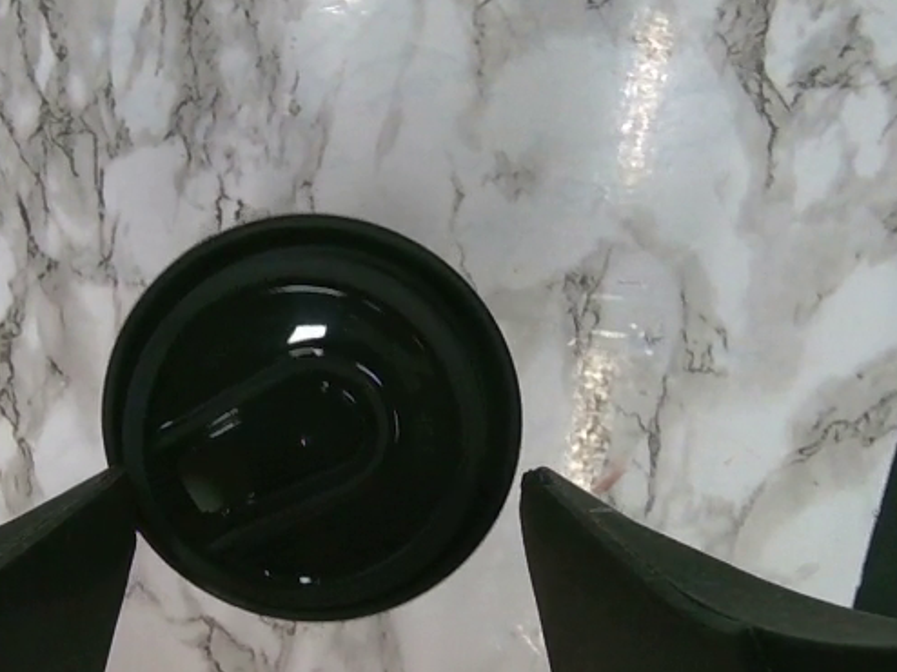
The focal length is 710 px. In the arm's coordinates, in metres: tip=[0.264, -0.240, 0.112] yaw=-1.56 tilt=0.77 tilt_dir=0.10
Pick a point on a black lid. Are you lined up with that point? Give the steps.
Black lid: pixel (311, 393)
Where the gripper would land if lowered vertically: (328, 486)
Error right in the picture ≈ -0.002 m
Error up in the picture ≈ 0.021 m
Picture right, in the arm's axes = (cos(yaw), sin(yaw)) = (cos(-1.56), sin(-1.56)) = (0.011, -1.000)
Picture up, in the arm's axes = (-sin(yaw), cos(yaw)) = (1.000, 0.011)
Move = error right * picture right + error up * picture up = -0.002 * (0.011, -1.000) + 0.021 * (1.000, 0.011) = (0.021, 0.002) m
New position = tip + move = (0.264, -0.240) + (0.021, 0.002) = (0.285, -0.238) m
Distance to move = sqrt(0.021^2 + 0.002^2) = 0.021 m
Lined up (within 0.02 m)? 0.021 >= 0.02, so no
